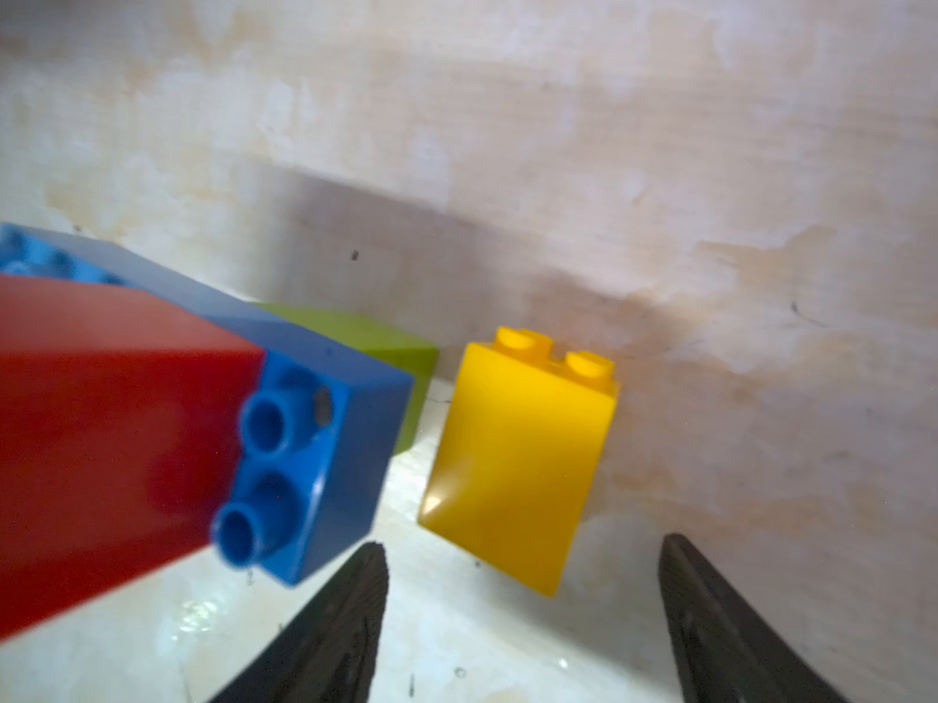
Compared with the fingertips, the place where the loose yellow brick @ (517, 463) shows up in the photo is higher.
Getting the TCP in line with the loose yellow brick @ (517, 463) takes 0.2 centimetres left and 3.2 centimetres up.
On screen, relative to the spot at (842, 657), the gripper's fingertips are higher.
